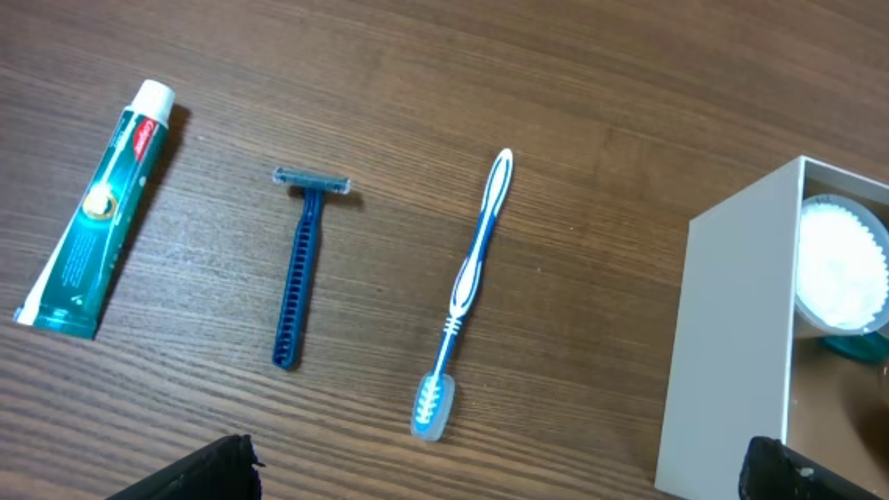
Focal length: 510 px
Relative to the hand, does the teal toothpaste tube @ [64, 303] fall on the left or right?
Left

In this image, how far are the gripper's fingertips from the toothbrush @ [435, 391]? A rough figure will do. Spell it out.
Nineteen centimetres

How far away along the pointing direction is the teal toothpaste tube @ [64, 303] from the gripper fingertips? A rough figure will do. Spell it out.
Sixteen centimetres

